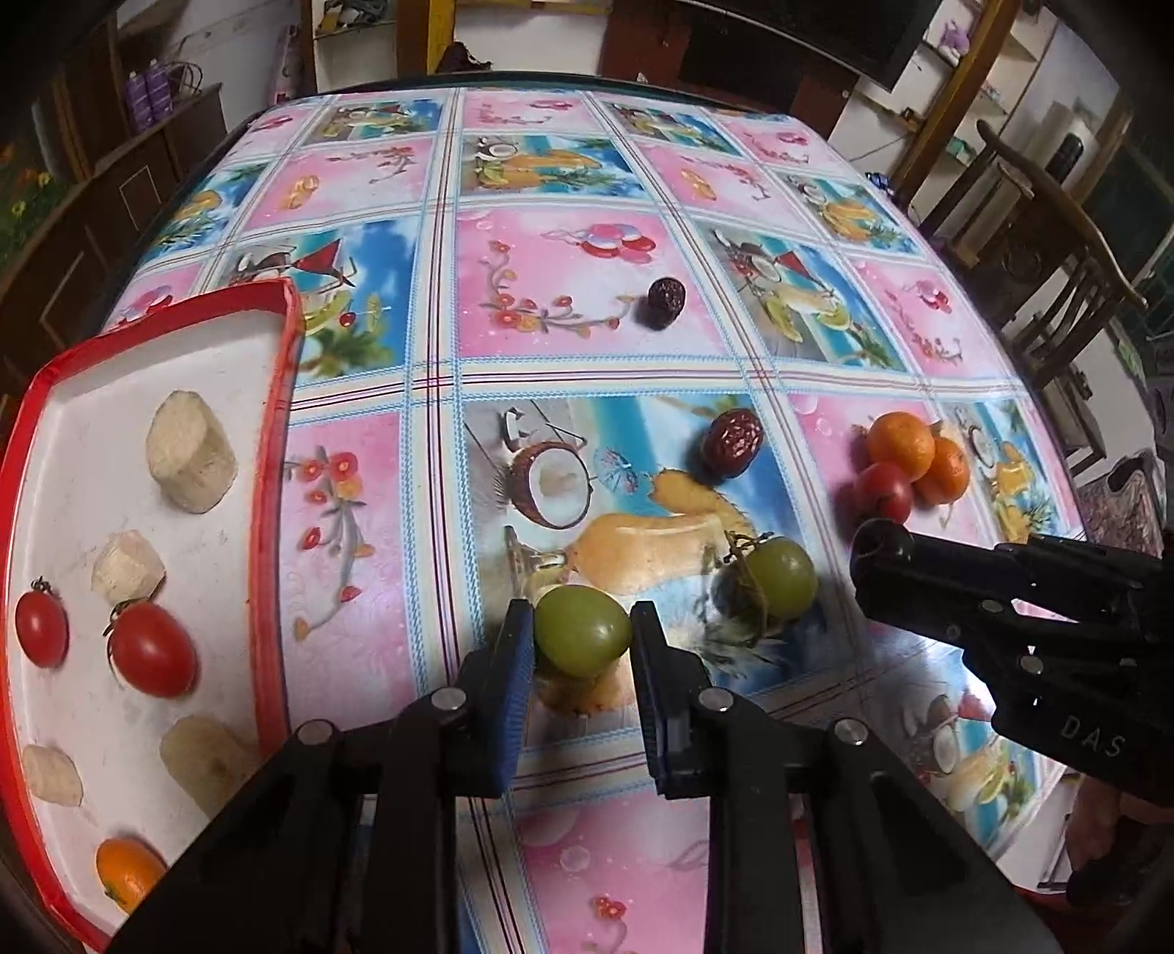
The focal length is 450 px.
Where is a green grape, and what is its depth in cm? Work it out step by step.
Pixel: (580, 627)
Edges: (545, 594), (612, 661)
Apparent size = √((612 - 545)² + (661 - 594)²) = 95 px
Physical size ≈ 2.5 cm
Depth = focal length · physical size / apparent size = 450 · 2.5 / 95 = 11.8 cm
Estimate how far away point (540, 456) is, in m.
0.160
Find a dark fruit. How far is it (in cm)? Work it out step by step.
Pixel: (731, 442)
Edges: (709, 427), (754, 457)
Apparent size = √((754 - 709)² + (457 - 427)²) = 54 px
Physical size ≈ 2.0 cm
Depth = focal length · physical size / apparent size = 450 · 2.0 / 54 = 16.7 cm
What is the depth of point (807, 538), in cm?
16.5
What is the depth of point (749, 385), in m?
0.193
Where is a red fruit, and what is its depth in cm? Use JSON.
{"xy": [882, 488], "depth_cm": 15.2}
